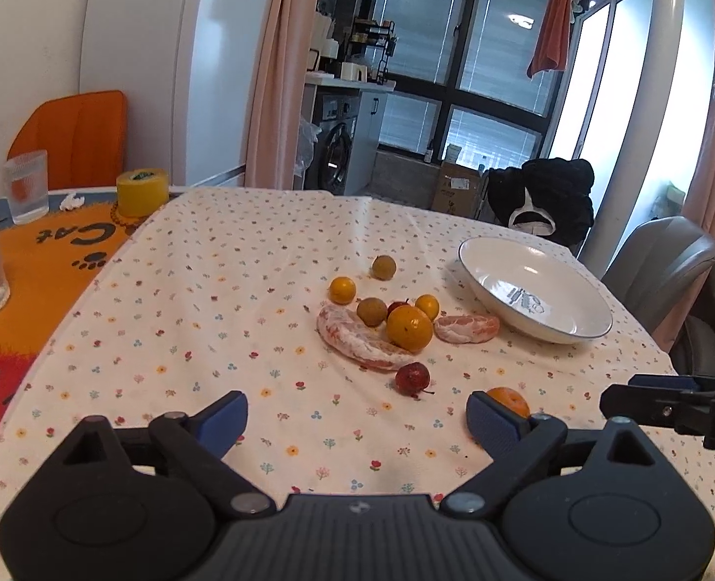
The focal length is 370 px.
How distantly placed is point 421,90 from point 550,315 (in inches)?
105.09

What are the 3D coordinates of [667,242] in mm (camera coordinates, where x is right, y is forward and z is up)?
(1055, 909, 179)

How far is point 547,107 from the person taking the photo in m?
2.248

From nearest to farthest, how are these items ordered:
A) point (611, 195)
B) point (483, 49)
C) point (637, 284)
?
point (637, 284) < point (611, 195) < point (483, 49)

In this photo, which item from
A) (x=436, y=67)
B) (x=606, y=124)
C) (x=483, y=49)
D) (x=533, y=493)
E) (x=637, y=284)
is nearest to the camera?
(x=533, y=493)

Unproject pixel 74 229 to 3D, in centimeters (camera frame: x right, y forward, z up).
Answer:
(-38.4, 38.5, 8.8)

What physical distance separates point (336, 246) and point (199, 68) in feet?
2.434

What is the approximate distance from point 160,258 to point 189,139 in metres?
0.688

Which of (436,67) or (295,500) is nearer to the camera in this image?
(295,500)

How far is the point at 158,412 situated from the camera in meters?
0.207

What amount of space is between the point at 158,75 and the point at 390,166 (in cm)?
222.2

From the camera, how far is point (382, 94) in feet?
7.805

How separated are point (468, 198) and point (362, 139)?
2.757 ft

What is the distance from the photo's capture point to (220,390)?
0.731 ft

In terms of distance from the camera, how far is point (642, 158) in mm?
984

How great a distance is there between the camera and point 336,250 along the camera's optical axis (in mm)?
429

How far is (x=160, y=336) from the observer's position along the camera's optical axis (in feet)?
0.851

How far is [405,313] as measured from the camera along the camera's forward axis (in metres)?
0.297

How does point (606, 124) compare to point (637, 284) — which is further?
point (606, 124)

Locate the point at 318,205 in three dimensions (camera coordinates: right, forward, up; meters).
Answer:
(-0.059, 0.548, 0.130)

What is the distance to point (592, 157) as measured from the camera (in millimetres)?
1512

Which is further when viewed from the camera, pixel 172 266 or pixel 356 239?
pixel 356 239

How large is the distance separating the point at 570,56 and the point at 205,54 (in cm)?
235.4
